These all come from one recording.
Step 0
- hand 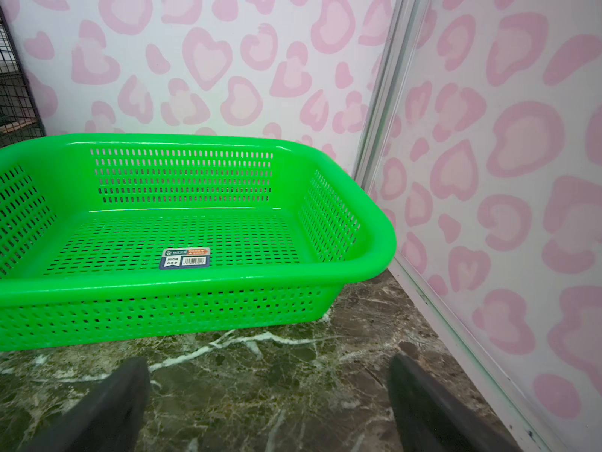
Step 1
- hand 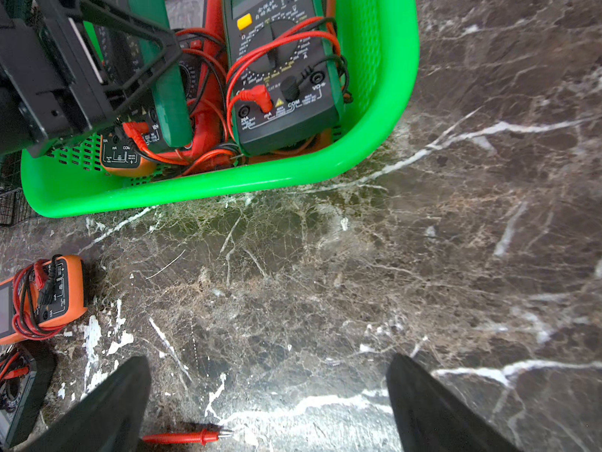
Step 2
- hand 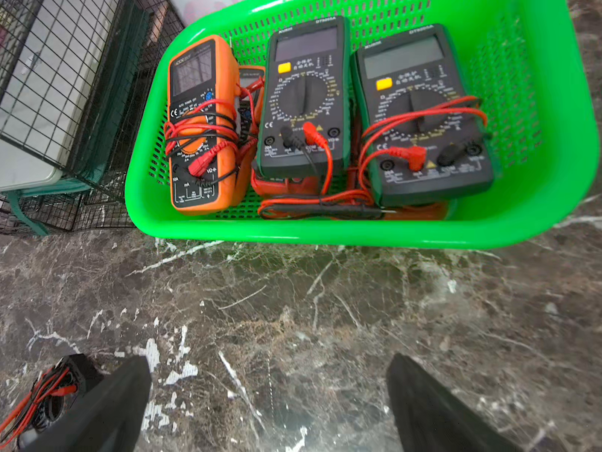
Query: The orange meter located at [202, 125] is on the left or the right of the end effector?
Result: Easy: left.
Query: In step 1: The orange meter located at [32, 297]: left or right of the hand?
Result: Going by the photo, left.
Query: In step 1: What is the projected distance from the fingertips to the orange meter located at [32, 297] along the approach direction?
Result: Approximately 189 millimetres.
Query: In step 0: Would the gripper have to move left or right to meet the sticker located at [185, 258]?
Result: I'm going with left.
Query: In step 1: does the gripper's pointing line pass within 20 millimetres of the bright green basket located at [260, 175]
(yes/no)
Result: No
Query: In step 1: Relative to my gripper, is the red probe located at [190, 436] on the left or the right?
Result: left
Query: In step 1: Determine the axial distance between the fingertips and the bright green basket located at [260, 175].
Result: Approx. 96 millimetres.
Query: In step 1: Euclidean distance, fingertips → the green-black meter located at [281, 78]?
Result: About 170 millimetres.
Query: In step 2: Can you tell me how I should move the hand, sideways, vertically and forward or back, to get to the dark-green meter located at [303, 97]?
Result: Head 30 millimetres to the right, 83 millimetres up and 188 millimetres forward.
